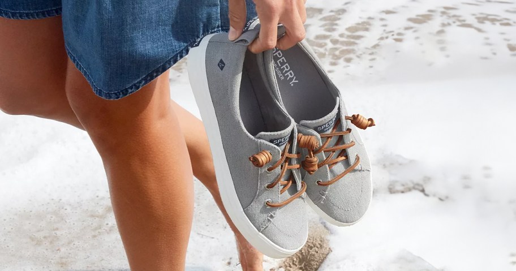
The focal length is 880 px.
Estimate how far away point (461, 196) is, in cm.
133.2
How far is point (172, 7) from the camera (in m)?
0.844
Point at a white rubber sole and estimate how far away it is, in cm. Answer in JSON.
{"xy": [220, 156], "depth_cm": 96.8}
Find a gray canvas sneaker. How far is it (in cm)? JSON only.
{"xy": [250, 145], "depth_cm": 94.8}
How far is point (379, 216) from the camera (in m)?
1.287
